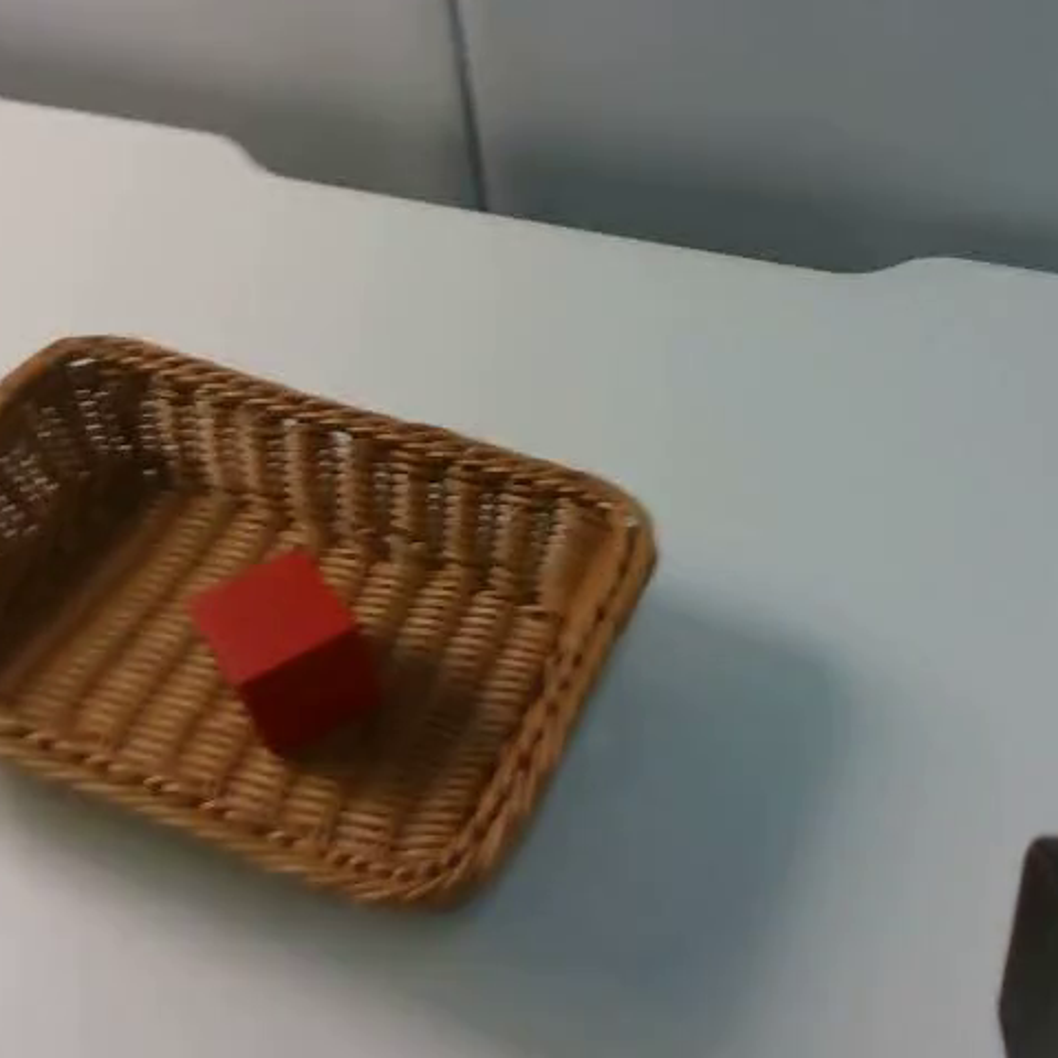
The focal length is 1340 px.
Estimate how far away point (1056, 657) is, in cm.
56.2
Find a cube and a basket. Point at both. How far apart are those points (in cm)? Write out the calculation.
Cube: pixel (283, 642), depth ~ 50.5 cm
Basket: pixel (558, 662), depth ~ 48.9 cm
Offset across the image ~ 10.4 cm
Depth offset = 50.5 - 48.9 = 1.6 cm
Straight-line distance = sqrt(offset across the image**2 + depth offset**2) = sqrt(10.4**2 + 1.6**2) = 10.5 cm
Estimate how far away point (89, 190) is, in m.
0.786
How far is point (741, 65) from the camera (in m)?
0.731
